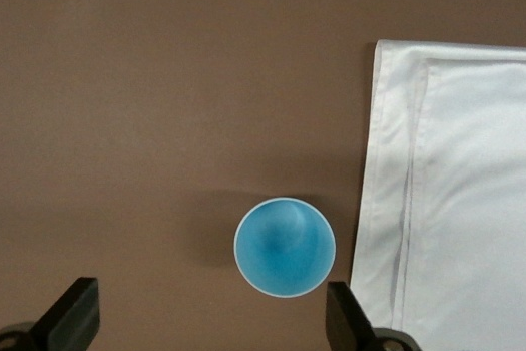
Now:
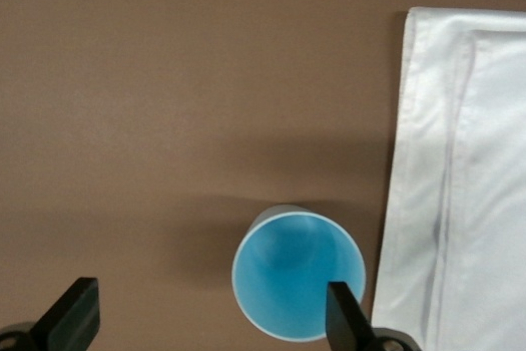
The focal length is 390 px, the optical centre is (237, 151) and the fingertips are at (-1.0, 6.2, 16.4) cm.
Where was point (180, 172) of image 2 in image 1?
[193, 171]
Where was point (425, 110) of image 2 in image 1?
[391, 122]
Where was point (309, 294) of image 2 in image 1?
[295, 264]
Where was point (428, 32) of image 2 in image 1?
[391, 60]
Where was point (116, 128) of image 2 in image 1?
[142, 135]
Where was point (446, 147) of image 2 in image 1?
[408, 152]
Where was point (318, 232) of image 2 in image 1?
[302, 216]
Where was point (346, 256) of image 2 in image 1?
[323, 234]
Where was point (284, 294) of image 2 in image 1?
[275, 263]
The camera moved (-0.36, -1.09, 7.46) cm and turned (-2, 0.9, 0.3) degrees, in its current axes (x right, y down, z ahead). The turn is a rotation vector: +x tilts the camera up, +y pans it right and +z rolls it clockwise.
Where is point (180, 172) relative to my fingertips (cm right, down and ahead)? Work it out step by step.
Same point in image 1: (193, 171)
Lens distortion: small, but the shift is too small to rely on once the turn is undone
Depth ~ 30.6 cm
Right of the camera = (x - centre x) * depth / focal length = (180 - 237) * 30.6 / 390 = -4.5 cm
Down from the camera = (y - centre y) * depth / focal length = (172 - 151) * 30.6 / 390 = 1.6 cm
From the fingertips = (right, down, depth) - fingertips = (-4.5, 1.6, 30.6) - (-1.0, 6.2, 16.4) = (-3.5, -4.6, 14.2) cm
Between the fingers? no
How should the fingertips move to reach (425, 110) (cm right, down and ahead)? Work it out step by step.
Same point in image 1: (391, 122)
Lens distortion: small
Corrected for the turn = (391, 122) rotated by (2, -0.9, -0.3) degrees = (384, 108)
Parallax in x = 384 - 425 = -41 px
Pixels from centre = 384 - 237 = 147 px
Depth = (focal length * move right - pixels from centre * move ahead) / parallax = (390 * (-0.36) - 147 * 7.46) / (-41) = (-140.4 - 1096.62) / (-41) = -1237.02 / (-41) = 30.2 cm
Right of the camera = (x - centre x) * depth / focal length = (425 - 237) * 30.2 / 390 = 14.6 cm
Down from the camera = (y - centre y) * depth / focal length = (110 - 151) * 30.2 / 390 = -3.2 cm
From the fingertips = (right, down, depth) - fingertips = (14.6, -3.2, 30.2) - (-1.0, 6.2, 16.4) = (15.6, -9.4, 13.8) cm
Between the fingers? no
